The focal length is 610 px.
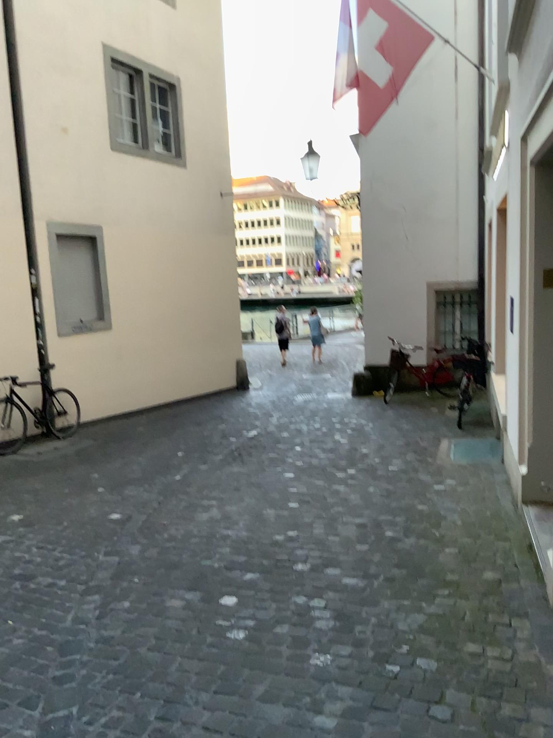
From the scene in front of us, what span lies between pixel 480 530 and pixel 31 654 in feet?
8.59

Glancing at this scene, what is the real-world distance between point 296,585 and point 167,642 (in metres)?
0.76

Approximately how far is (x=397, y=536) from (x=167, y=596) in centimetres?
148

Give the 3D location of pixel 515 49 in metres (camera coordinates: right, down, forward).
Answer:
(1.43, -1.85, 3.63)

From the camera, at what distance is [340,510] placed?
4.36 m

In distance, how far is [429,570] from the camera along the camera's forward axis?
129 inches

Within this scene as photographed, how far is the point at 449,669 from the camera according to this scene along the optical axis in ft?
7.68

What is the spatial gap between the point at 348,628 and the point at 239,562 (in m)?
1.00

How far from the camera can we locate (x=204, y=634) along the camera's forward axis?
2730mm

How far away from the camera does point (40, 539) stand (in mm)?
4129

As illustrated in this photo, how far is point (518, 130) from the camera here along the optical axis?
153 inches

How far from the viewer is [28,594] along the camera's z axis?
332cm

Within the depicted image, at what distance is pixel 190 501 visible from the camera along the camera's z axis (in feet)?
15.6

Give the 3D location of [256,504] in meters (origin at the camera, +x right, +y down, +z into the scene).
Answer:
(-0.14, 1.08, 4.59)

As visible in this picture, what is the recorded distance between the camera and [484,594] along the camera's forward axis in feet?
9.73

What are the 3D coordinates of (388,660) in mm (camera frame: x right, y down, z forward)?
(449, 1182, 2418)
